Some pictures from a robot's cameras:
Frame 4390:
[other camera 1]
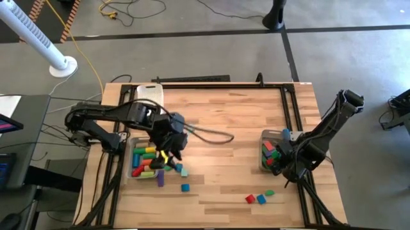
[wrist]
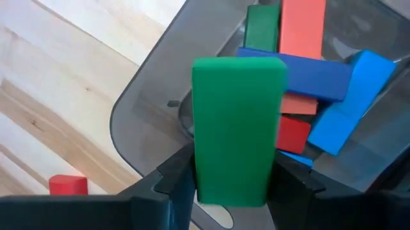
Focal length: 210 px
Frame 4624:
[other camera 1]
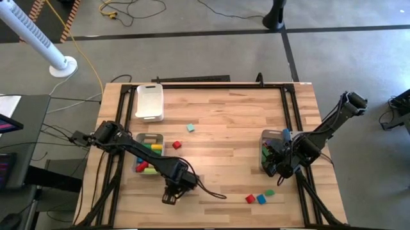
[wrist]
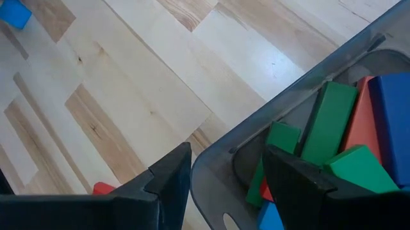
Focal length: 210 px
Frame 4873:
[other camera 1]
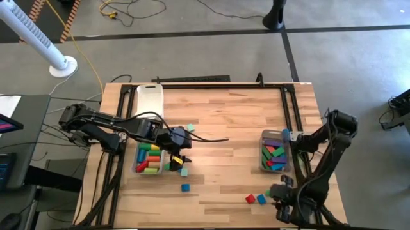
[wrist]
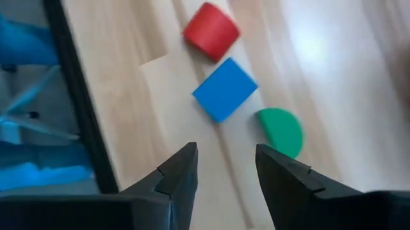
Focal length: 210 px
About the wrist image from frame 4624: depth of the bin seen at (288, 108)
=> roughly 19.0 cm
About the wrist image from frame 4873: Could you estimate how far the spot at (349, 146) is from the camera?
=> roughly 15.1 cm
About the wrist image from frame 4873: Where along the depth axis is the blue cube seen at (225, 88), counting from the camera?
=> roughly 14.7 cm
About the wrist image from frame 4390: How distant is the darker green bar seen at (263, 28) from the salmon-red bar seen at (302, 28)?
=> roughly 2.8 cm
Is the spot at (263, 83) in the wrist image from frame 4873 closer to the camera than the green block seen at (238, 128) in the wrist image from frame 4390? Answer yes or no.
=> no
